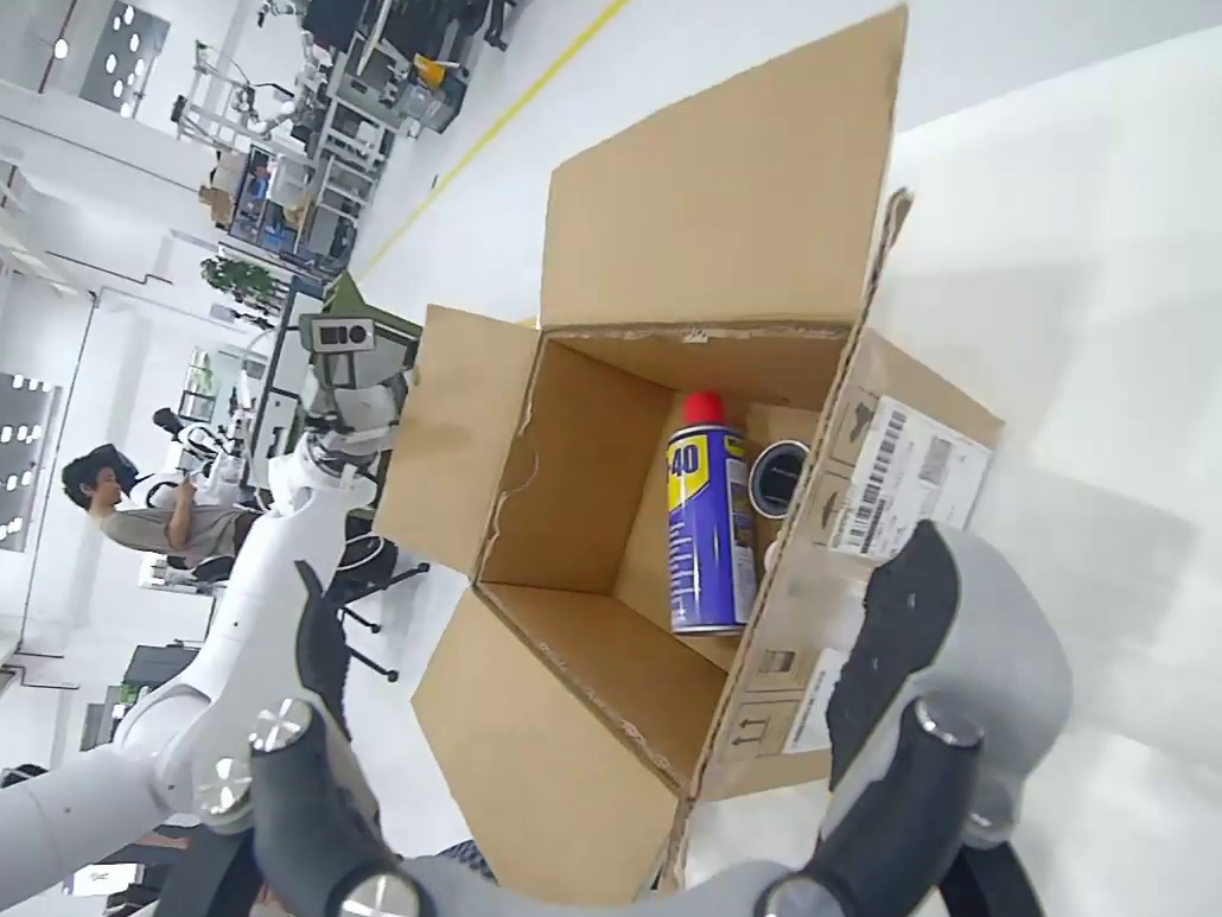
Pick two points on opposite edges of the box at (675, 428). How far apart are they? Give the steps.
Actual size ≈ 41.6 cm
Opposite edges: (610, 140), (758, 789)
Size in the image = √((758 − 610)² + (789 − 140)²) = 666 px
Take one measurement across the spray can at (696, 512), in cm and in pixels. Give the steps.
Actual size ≈ 6.4 cm
Opposite edges: (667, 513), (749, 511)
Size in the image = √((749 − 667)² + (513 − 511)²) = 82 px
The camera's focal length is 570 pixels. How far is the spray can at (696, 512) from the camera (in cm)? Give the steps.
Distance from the camera = focal length × actual size ÷ size in the image = 570 × 6.4 ÷ 82 = 44.5 cm
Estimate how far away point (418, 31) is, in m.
3.352
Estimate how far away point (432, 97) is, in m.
3.610
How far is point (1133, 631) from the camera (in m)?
0.265
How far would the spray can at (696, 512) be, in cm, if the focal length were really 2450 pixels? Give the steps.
Distance from the camera = focal length × actual size ÷ size in the image = 2450 × 6.4 ÷ 82 = 191.2 cm
